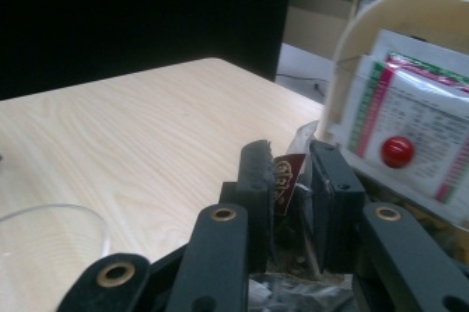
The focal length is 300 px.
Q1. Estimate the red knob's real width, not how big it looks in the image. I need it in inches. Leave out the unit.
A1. 0.6

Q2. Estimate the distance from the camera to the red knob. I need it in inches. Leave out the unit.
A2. 6.2

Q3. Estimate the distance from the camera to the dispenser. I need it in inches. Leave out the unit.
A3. 5.7

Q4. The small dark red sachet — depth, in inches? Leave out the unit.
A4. 4.0

